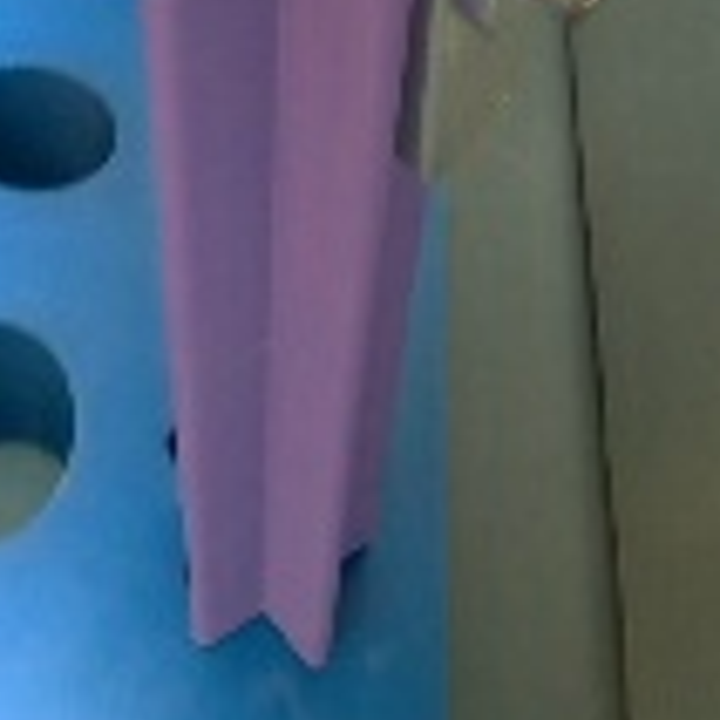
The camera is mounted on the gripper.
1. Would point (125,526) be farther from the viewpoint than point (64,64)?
No
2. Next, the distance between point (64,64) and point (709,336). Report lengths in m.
0.184 m
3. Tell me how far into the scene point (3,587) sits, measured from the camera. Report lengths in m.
0.223 m
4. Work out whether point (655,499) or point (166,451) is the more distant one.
Point (655,499)
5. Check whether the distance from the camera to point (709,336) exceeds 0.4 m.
No
